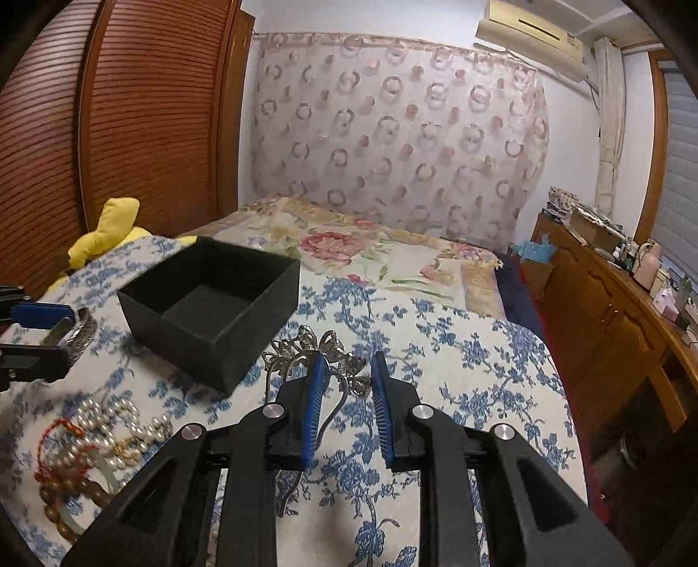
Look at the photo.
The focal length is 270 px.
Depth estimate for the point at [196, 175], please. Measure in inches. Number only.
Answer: 40.1
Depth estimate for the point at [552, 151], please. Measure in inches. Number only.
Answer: 53.8
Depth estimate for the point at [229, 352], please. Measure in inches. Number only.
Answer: 6.6
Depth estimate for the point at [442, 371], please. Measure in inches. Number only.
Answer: 8.9
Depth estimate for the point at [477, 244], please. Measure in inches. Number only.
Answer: 75.2
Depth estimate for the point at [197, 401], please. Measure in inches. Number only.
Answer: 6.6
